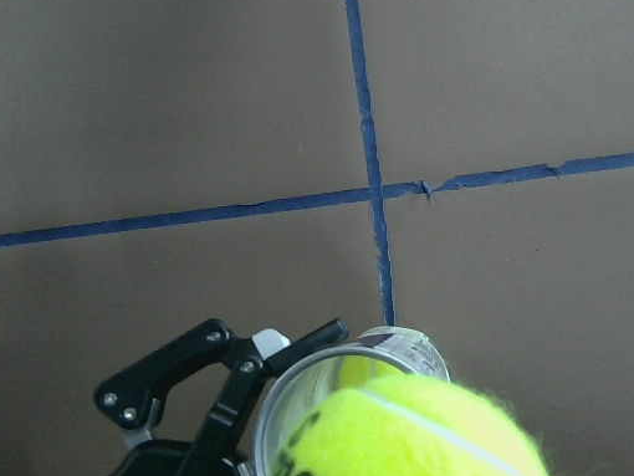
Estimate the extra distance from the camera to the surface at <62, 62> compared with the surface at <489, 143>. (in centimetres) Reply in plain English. The surface at <62, 62> is farther from the camera than the surface at <489, 143> by 7.5 cm.
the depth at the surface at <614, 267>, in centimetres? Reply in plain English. The camera's distance to the surface at <614, 267> comes out to 39.1 cm.
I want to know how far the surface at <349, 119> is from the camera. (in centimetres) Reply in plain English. Seen from the camera, the surface at <349, 119> lies at a depth of 43.8 cm.
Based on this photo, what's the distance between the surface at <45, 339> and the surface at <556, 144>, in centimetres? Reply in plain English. Going straight from the surface at <45, 339> to the surface at <556, 144> covers 42.0 cm.
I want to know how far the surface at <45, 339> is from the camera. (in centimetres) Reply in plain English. Seen from the camera, the surface at <45, 339> lies at a depth of 46.9 cm.
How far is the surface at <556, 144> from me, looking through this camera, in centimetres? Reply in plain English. Looking through the camera, the surface at <556, 144> is about 40.7 cm away.
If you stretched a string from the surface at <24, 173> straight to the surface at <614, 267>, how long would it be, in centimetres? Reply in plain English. The vector from the surface at <24, 173> to the surface at <614, 267> has a length of 46.5 cm.
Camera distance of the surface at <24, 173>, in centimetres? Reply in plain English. As far as I can tell, the surface at <24, 173> is 48.8 cm from the camera.
